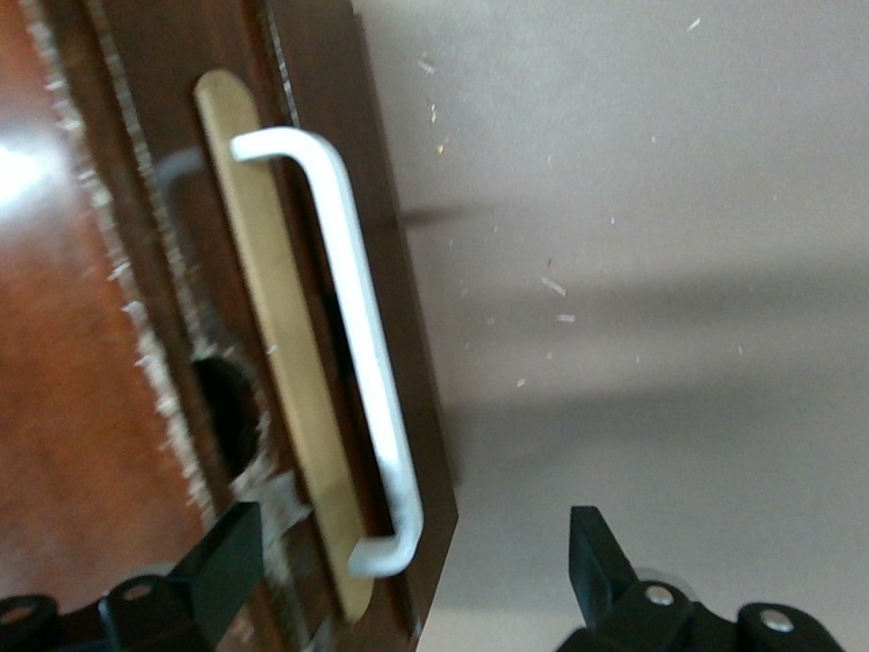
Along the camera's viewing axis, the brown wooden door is 13.8 centimeters out.
